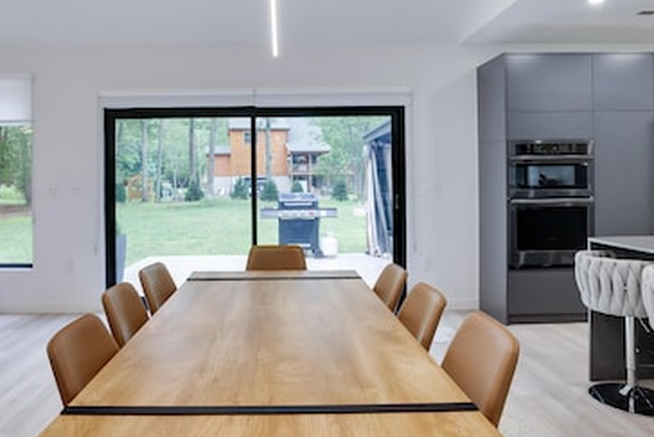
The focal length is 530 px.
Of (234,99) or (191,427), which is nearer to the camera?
(191,427)

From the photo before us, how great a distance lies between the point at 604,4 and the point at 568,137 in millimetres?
1130

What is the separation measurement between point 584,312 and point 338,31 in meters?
3.36

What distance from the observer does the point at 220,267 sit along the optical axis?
550 cm

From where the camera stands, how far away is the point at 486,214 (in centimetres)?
516

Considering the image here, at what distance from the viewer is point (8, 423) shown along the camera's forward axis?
112 inches

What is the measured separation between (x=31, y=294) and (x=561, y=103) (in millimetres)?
5302

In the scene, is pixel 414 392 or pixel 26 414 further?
pixel 26 414

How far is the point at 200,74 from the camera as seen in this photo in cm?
505

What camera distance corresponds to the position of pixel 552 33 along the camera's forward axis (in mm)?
4830

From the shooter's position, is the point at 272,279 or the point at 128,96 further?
the point at 128,96

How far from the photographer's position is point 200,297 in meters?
2.49

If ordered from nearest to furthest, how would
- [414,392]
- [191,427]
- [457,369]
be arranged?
[191,427]
[414,392]
[457,369]

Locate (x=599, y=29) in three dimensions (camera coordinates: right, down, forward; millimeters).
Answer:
(2413, -1702, 4786)

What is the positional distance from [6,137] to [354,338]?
4.79 metres

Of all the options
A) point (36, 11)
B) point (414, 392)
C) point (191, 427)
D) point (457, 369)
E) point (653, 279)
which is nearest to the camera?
point (191, 427)

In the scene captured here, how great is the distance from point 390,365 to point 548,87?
12.6 ft

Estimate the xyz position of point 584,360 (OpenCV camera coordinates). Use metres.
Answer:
(1.81, 0.99, 3.98)

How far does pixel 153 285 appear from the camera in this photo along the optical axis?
277cm

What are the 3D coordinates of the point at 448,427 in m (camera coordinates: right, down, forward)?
(0.27, 0.46, 1.24)

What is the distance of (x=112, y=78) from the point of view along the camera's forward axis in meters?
4.98

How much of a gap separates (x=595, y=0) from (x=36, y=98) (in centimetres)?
497

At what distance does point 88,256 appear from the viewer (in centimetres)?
510
